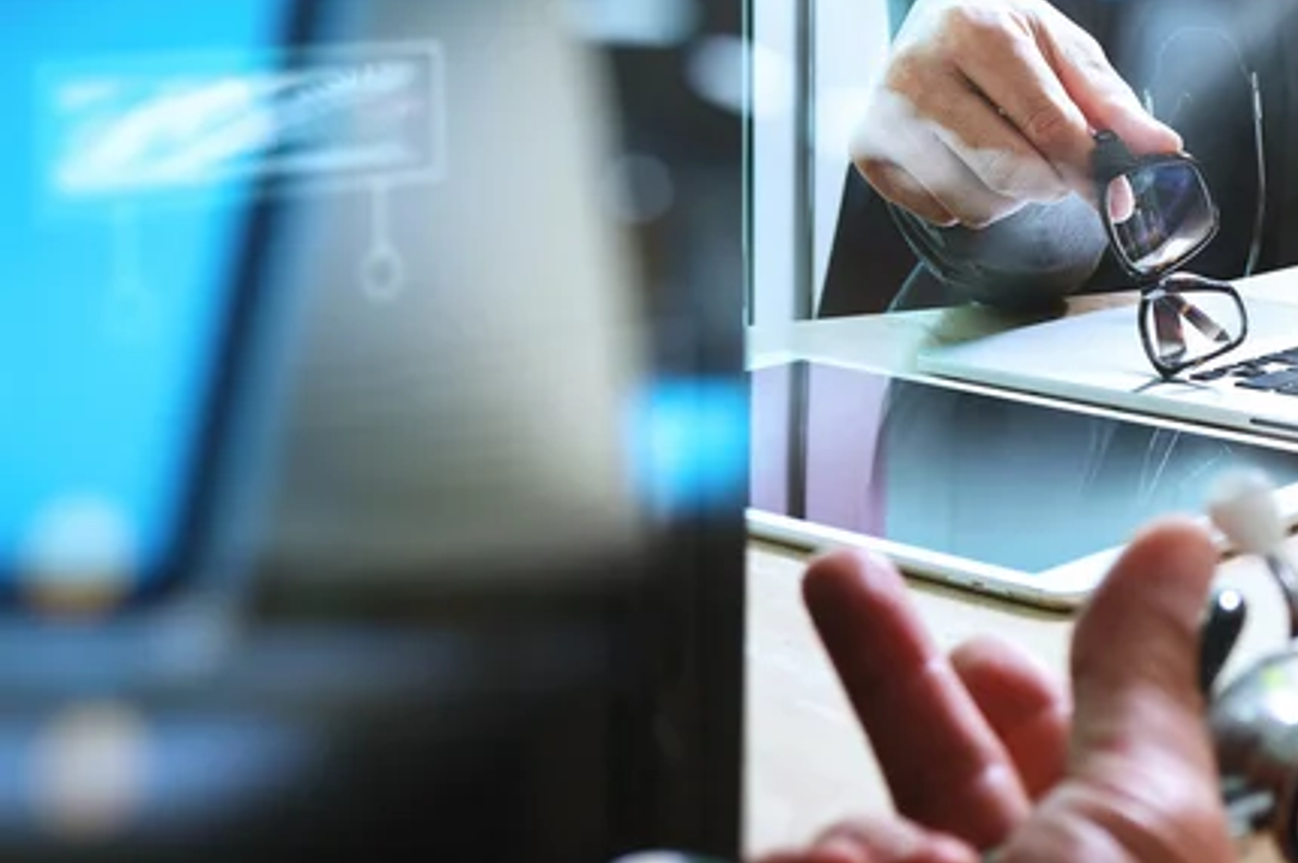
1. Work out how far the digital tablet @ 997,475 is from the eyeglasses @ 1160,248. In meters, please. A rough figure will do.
0.26 meters or so.
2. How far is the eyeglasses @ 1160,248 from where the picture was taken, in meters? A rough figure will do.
It's about 1.25 meters away.
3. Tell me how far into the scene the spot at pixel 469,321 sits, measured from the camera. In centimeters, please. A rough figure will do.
62 centimeters or so.
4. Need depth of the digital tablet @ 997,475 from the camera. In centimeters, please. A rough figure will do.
102 centimeters, roughly.
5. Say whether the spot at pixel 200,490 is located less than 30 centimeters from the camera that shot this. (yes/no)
no
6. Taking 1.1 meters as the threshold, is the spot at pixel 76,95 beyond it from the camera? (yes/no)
no
